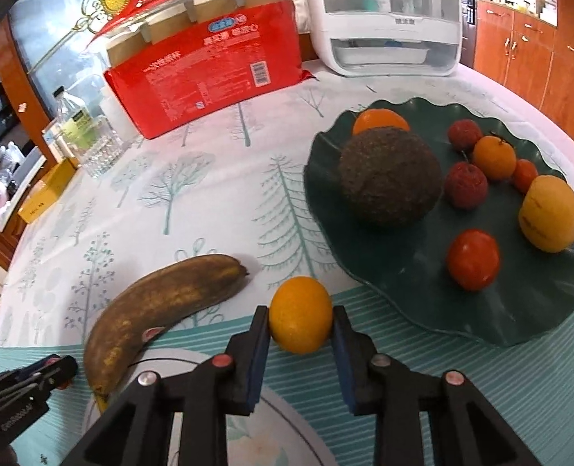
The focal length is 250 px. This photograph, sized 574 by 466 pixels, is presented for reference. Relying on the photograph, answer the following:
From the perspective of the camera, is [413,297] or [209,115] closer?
[413,297]

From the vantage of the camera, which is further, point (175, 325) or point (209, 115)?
point (209, 115)

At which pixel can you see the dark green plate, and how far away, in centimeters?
(414, 269), 12.6 centimeters

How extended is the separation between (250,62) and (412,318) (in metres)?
0.361

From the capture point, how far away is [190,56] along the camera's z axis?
0.256m

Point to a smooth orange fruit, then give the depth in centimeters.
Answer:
(301, 320), 10.1 centimeters

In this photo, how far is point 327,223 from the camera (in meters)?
0.134

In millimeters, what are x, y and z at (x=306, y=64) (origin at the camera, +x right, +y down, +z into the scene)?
(34, -343, 424)

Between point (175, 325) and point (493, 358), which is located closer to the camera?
point (493, 358)

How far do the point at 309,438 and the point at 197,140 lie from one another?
32.6 centimetres

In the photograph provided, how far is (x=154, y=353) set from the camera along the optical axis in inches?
5.31

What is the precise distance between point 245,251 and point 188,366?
86mm

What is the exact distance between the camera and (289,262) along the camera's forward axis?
15.7 cm

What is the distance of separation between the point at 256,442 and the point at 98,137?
0.473 meters

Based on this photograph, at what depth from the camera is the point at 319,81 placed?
343 millimetres

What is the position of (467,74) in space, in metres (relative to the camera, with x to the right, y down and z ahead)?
(0.355, -0.329, 0.328)

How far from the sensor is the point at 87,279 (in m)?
0.191

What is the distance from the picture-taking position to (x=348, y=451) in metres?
0.083

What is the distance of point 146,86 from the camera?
0.266m
